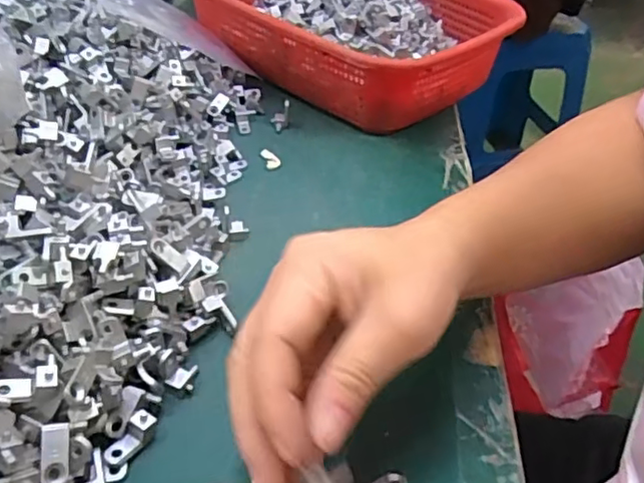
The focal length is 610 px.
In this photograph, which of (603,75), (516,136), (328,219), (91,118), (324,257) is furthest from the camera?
(603,75)

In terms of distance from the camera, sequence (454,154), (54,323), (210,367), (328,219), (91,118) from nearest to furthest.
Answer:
(54,323) → (210,367) → (91,118) → (328,219) → (454,154)

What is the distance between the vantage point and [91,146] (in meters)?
0.36

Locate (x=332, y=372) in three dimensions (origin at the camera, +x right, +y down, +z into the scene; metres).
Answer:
(0.004, 0.048, 0.236)

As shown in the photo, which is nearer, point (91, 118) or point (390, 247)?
point (390, 247)

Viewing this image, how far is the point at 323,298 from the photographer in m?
0.23

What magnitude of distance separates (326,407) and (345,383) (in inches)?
0.43

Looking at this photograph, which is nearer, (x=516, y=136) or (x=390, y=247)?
(x=390, y=247)

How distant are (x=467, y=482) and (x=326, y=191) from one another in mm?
215

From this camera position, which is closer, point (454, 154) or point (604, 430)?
point (604, 430)

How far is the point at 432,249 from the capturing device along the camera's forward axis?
10.16 inches

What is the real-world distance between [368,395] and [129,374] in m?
0.12

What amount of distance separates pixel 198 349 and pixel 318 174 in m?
0.17

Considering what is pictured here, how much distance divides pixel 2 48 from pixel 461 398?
12.06 inches

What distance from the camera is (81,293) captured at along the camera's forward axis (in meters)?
0.29

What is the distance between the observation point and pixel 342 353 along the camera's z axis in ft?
0.78

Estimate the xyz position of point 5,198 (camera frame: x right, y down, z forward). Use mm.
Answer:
(-158, -22, 309)

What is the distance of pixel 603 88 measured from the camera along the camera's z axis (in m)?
2.06

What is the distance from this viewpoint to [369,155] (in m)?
0.46

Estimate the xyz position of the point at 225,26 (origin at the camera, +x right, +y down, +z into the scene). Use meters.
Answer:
(-0.085, -0.190, 0.527)

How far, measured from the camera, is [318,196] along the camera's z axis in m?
0.42

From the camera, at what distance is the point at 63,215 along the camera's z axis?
307mm

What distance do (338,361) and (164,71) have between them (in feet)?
0.92
